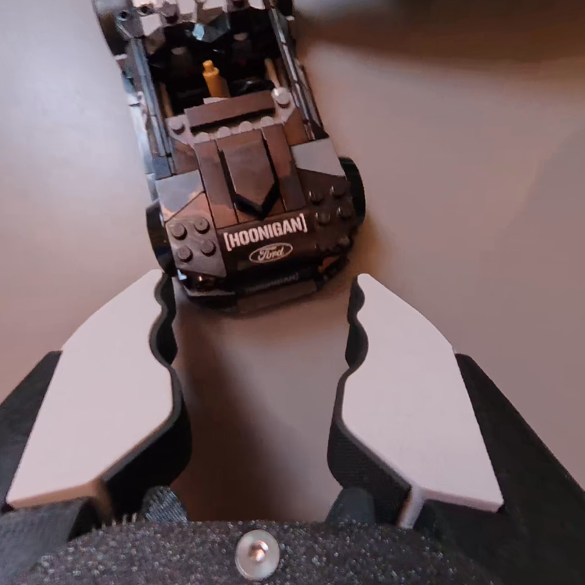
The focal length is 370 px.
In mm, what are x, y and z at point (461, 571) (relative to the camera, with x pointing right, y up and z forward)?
(22, -36, 49)

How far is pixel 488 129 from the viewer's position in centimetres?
17.5

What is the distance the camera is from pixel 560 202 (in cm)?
17.2

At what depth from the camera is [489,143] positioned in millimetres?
173

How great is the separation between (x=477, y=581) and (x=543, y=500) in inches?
0.88

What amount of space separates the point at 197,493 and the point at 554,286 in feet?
0.552

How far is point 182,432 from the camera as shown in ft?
0.238

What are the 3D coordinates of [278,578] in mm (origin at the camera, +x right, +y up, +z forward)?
(-2, -36, 46)

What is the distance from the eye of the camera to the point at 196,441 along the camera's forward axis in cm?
13.9

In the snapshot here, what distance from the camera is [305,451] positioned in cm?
14.3

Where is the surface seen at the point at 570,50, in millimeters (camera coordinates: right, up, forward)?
(127, 112, 185)

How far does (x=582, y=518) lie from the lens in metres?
0.061

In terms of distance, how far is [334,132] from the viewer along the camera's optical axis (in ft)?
0.549

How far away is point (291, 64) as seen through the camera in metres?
0.142
